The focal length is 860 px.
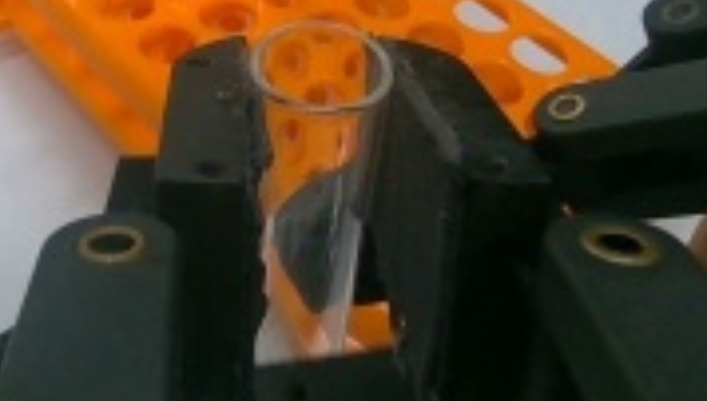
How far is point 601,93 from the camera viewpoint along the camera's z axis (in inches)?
4.78

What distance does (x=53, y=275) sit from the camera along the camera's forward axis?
0.219 ft

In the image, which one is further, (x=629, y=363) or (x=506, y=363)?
(x=506, y=363)

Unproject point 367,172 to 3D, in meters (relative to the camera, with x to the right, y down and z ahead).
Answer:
(0.001, -0.003, 0.096)

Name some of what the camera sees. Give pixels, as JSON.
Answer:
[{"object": "upright glass tube", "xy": [319, 168]}]

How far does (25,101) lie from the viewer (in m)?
0.284

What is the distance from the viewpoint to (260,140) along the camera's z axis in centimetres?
9.0

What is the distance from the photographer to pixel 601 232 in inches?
3.10

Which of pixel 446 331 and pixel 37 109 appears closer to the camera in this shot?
pixel 446 331

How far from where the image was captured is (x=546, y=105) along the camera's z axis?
10.6 centimetres

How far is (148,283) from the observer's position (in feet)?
0.222

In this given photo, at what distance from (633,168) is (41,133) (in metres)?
0.212

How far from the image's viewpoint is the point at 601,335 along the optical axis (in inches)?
2.65

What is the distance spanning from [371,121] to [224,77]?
17 mm

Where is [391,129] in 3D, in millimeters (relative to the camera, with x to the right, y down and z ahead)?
(4, -8, 95)

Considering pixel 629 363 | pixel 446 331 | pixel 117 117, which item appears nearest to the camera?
pixel 629 363

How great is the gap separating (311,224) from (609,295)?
35 millimetres
